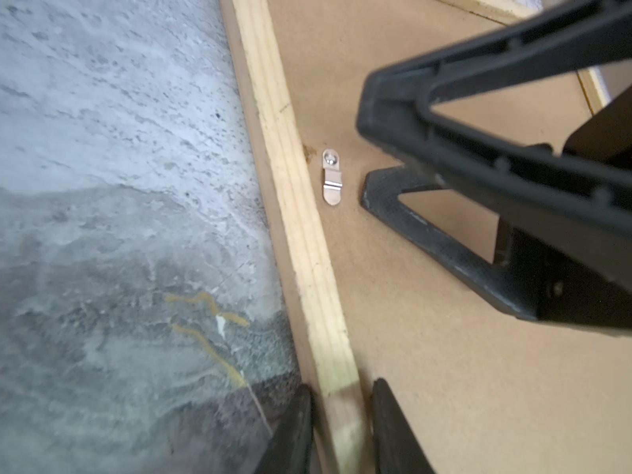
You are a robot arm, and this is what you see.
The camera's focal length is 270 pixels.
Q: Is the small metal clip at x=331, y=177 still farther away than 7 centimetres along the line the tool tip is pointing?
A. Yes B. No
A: B
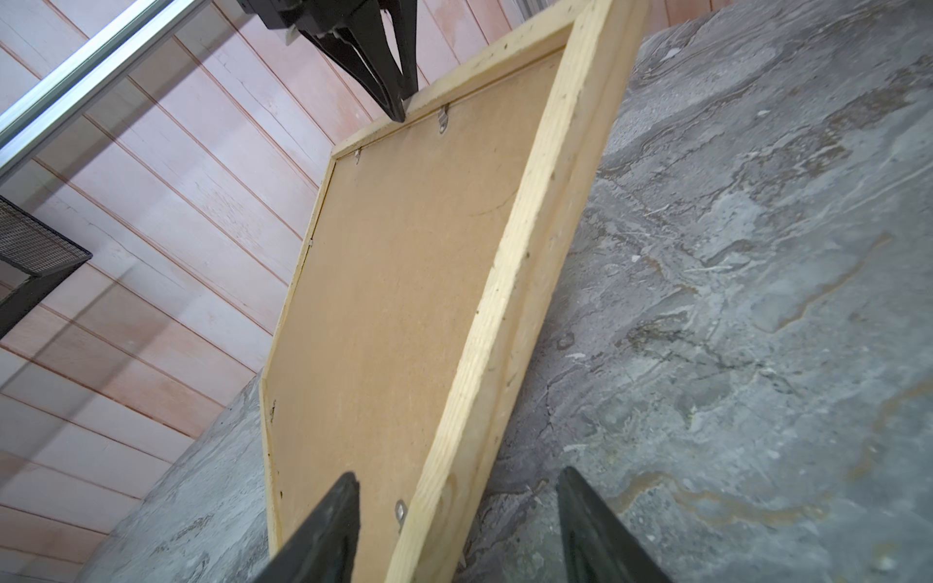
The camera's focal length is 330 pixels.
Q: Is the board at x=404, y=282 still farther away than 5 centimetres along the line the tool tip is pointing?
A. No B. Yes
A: B
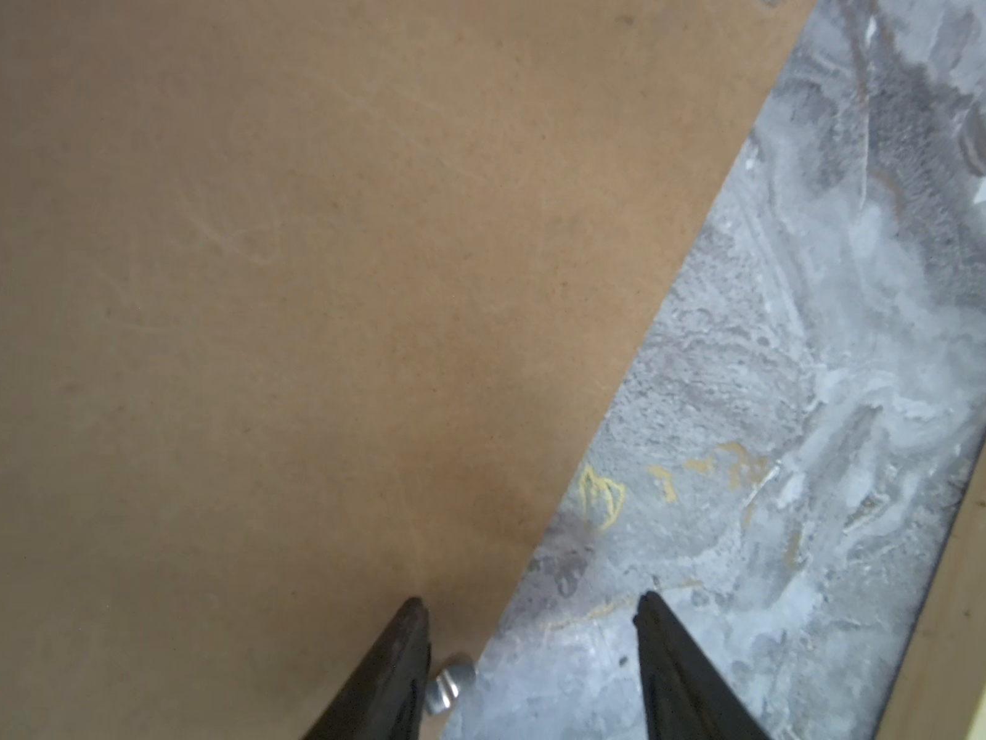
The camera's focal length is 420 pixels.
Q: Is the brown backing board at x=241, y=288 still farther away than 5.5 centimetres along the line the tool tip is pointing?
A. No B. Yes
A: A
